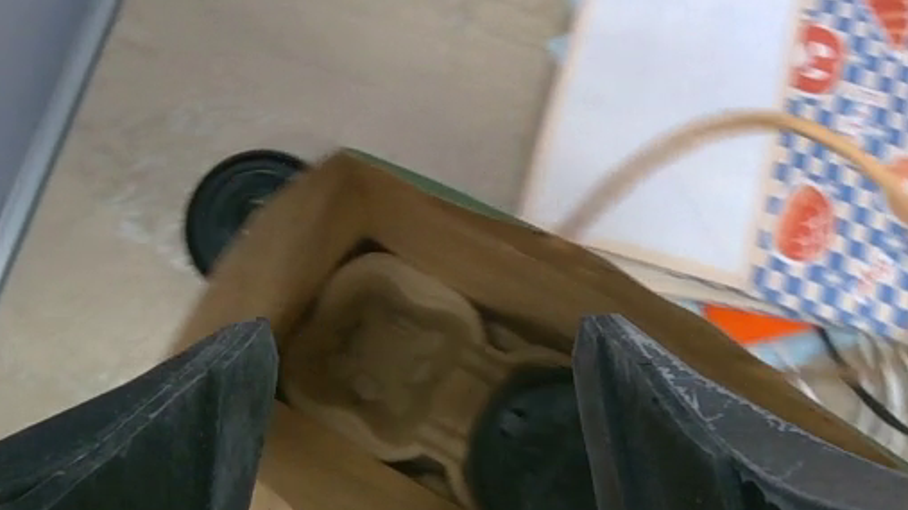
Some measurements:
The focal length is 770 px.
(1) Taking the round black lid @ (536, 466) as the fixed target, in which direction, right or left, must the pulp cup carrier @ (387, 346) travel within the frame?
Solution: Right
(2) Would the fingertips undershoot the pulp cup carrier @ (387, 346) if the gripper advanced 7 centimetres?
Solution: Yes
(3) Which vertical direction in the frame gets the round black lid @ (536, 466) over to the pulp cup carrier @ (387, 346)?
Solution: Up
